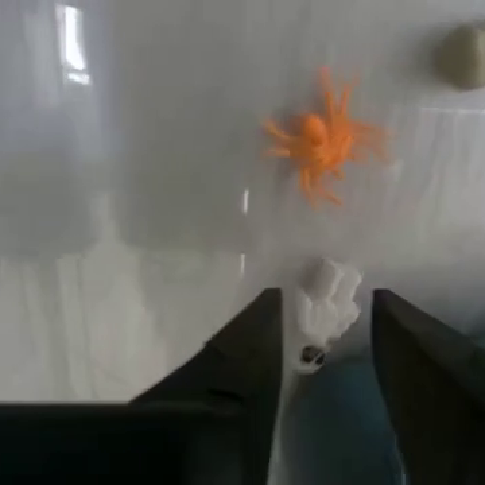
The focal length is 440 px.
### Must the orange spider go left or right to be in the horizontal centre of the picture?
Left

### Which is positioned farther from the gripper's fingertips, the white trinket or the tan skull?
The tan skull

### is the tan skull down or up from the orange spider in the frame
Up

